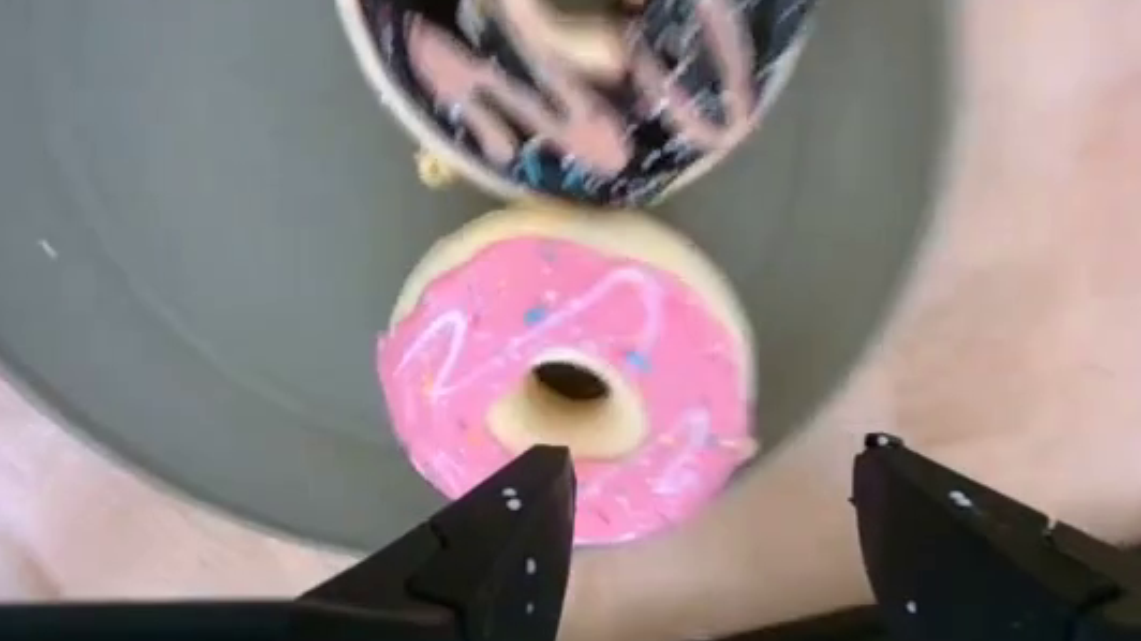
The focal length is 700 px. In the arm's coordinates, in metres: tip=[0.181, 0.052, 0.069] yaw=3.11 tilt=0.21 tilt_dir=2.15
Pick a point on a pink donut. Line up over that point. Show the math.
Pink donut: pixel (569, 389)
Going straight down, the gripper lands at: (682, 363)
Offset right in the image ≈ -0.023 m
Offset up in the image ≈ -0.012 m
Image right, in the arm's axes = (cos(yaw), sin(yaw)) = (cos(3.11), sin(3.11)) = (-1.000, 0.032)
Image up, in the arm's axes = (-sin(yaw), cos(yaw)) = (-0.032, -1.000)
Move = offset right * image right + offset up * image up = -0.023 * (-1.000, 0.032) + (-0.012) * (-0.032, -1.000) = (0.023, 0.011) m
New position = tip + move = (0.181, 0.052) + (0.023, 0.011) = (0.204, 0.063) m
Length of the move = sqrt(0.023^2 + 0.011^2) = 0.025 m
Already lined up (within 0.02 m)? 0.025 >= 0.02, so no
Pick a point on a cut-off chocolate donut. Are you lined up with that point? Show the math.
Cut-off chocolate donut: pixel (580, 61)
Going straight down, the gripper lands at: (682, 363)
Offset right in the image ≈ -0.018 m
Offset up in the image ≈ 0.054 m
Image right, in the arm's axes = (cos(yaw), sin(yaw)) = (cos(3.11), sin(3.11)) = (-1.000, 0.032)
Image up, in the arm's axes = (-sin(yaw), cos(yaw)) = (-0.032, -1.000)
Move = offset right * image right + offset up * image up = -0.018 * (-1.000, 0.032) + 0.054 * (-0.032, -1.000) = (0.016, -0.055) m
New position = tip + move = (0.181, 0.052) + (0.016, -0.055) = (0.197, -0.003) m
Length of the move = sqrt(0.016^2 + (-0.055)^2) = 0.057 m
Lined up (within 0.02 m)? 0.057 >= 0.02, so no
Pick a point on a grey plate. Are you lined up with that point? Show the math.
Grey plate: pixel (151, 275)
Going straight down, the gripper lands at: (682, 363)
Offset right in the image ≈ -0.115 m
Offset up in the image ≈ 0.005 m
Image right, in the arm's axes = (cos(yaw), sin(yaw)) = (cos(3.11), sin(3.11)) = (-1.000, 0.032)
Image up, in the arm's axes = (-sin(yaw), cos(yaw)) = (-0.032, -1.000)
Move = offset right * image right + offset up * image up = -0.115 * (-1.000, 0.032) + 0.005 * (-0.032, -1.000) = (0.115, -0.009) m
New position = tip + move = (0.181, 0.052) + (0.115, -0.009) = (0.296, 0.043) m
Length of the move = sqrt(0.115^2 + (-0.009)^2) = 0.115 m
Lined up (within 0.02 m)? 0.115 >= 0.02, so no
